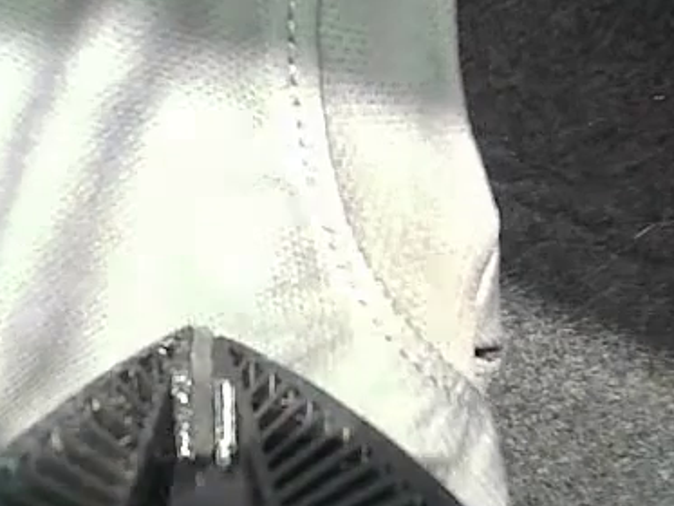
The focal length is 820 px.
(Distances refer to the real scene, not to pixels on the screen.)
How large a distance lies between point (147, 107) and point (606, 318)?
0.099 metres

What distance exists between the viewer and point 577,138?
0.161 metres

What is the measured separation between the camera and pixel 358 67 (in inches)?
5.50

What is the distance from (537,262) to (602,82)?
0.119 feet

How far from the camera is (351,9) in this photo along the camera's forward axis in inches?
5.44

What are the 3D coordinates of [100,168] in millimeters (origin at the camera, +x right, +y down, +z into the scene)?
(-41, -15, 139)

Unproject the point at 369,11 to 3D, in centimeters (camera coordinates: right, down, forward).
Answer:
(0.6, -4.1, 13.9)

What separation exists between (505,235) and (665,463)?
2.38 inches

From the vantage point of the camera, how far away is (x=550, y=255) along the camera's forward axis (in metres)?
0.167

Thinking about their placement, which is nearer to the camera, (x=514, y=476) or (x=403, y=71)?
(x=403, y=71)

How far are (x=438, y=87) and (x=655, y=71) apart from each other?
45 mm

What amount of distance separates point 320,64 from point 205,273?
4.1 cm

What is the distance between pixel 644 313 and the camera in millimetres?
172

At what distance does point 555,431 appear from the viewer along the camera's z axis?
0.176m

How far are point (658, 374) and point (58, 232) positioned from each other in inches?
4.79

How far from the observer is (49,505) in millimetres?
90

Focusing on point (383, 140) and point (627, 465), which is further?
point (627, 465)

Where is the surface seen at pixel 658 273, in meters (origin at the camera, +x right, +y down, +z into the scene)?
(0.063, 0.004, 0.170)

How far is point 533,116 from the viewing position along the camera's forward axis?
159 millimetres

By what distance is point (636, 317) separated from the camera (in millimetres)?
172

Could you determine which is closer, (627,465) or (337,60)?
(337,60)
